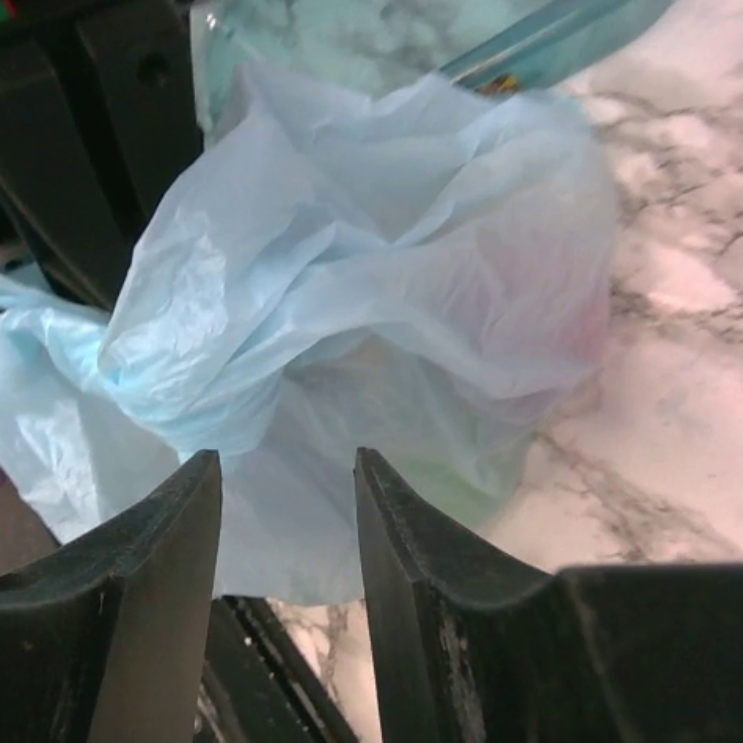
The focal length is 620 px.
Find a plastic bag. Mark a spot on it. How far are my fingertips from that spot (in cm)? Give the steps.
Where the fingertips would meet: pixel (286, 462), depth: about 14.9 cm
Plastic bag: pixel (376, 274), depth: about 16.1 cm
Forward = object depth - fingertip depth = 16.1 - 14.9 = 1.2 cm
Right of the fingertips: about 2.3 cm
Down from the fingertips: about -4.7 cm
Total distance = sqrt(forward^2 + right^2 + down^2) = sqrt(1.2^2 + 2.3^2 + (-4.7)^2) = 5.4 cm
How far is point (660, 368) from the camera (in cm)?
27.9
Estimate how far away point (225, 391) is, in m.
0.156
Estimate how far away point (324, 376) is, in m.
0.207
